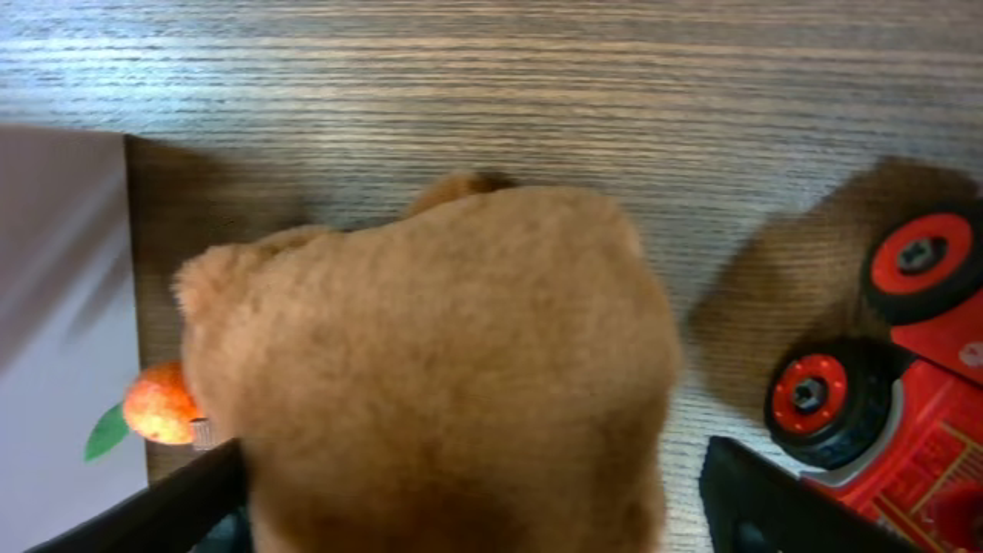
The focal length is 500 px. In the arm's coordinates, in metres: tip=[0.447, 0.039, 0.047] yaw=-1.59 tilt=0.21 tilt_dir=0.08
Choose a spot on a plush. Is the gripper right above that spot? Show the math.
Plush: at (432, 355)
Spot straight below the gripper: (486, 457)
Offset right in the image ≈ -0.008 m
Offset up in the image ≈ 0.023 m
Image right, in the arm's axes = (cos(yaw), sin(yaw)) = (cos(-1.59), sin(-1.59)) = (-0.019, -1.000)
Image up, in the arm's axes = (-sin(yaw), cos(yaw)) = (1.000, -0.019)
Move = offset right · image right + offset up · image up = -0.008 · (-0.019, -1.000) + 0.023 · (1.000, -0.019) = (0.023, 0.008) m
Target = tip + move = (0.447, 0.039) + (0.023, 0.008) = (0.470, 0.047) m
Length of the move = √(0.023² + 0.008²) = 0.024 m
Lined up (within 0.02 m)? 0.024 ≥ 0.02, so no
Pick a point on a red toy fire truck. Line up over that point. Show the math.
Red toy fire truck: at (876, 404)
Spot straight below the gripper: (486, 457)
Offset right in the image ≈ 0.090 m
Offset up in the image ≈ 0.001 m
Image right, in the arm's axes = (cos(yaw), sin(yaw)) = (cos(-1.59), sin(-1.59)) = (-0.019, -1.000)
Image up, in the arm's axes = (-sin(yaw), cos(yaw)) = (1.000, -0.019)
Move = offset right · image right + offset up · image up = 0.090 · (-0.019, -1.000) + 0.001 · (1.000, -0.019) = (-0.001, -0.090) m
Target = tip + move = (0.447, 0.039) + (-0.001, -0.090) = (0.446, -0.051) m
Length of the move = √((-0.001)² + (-0.090)²) = 0.090 m
Lined up to begin with (within 0.02 m)? 0.090 ≥ 0.02, so no
